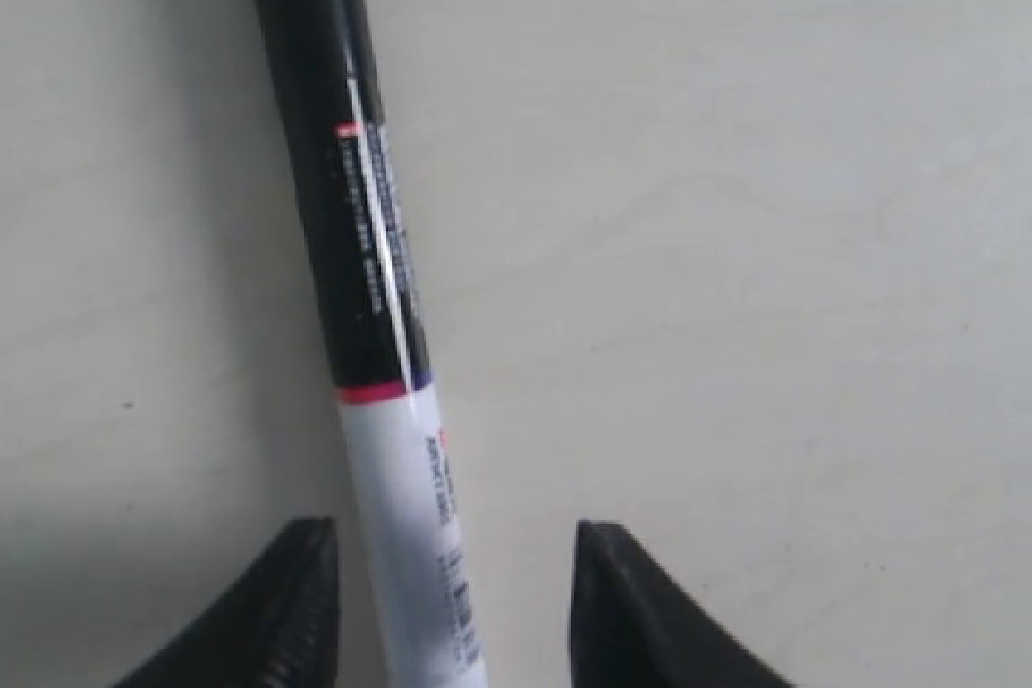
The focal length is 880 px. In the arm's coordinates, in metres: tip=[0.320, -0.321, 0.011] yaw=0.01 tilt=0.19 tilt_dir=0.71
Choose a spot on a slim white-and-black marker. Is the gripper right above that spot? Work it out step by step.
Slim white-and-black marker: pixel (397, 501)
Where the gripper would land: (454, 543)
Offset right in the picture ≈ -0.008 m
Offset up in the picture ≈ 0.007 m
Picture right, in the arm's axes = (cos(yaw), sin(yaw)) = (cos(0.01), sin(0.01)) = (1.000, 0.010)
Picture up, in the arm's axes = (-sin(yaw), cos(yaw)) = (-0.010, 1.000)
Move = offset right * picture right + offset up * picture up = -0.008 * (1.000, 0.010) + 0.007 * (-0.010, 1.000) = (-0.008, 0.007) m
Goal = tip + move = (0.320, -0.321) + (-0.008, 0.007) = (0.312, -0.314) m
Distance to move = sqrt((-0.008)^2 + 0.007^2) = 0.011 m
Lined up (within 0.02 m)? 0.011 < 0.02, so yes
